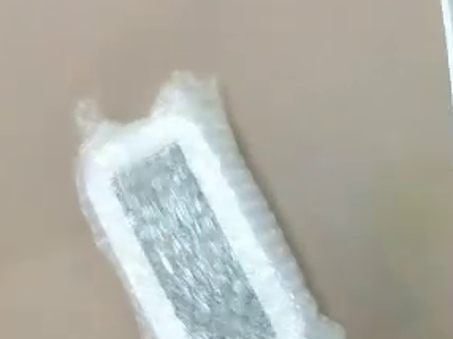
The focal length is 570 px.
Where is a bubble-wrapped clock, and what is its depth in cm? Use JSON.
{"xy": [201, 247], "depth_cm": 27.0}
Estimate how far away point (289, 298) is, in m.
0.267
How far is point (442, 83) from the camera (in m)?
0.309
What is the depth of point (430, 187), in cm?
31.3
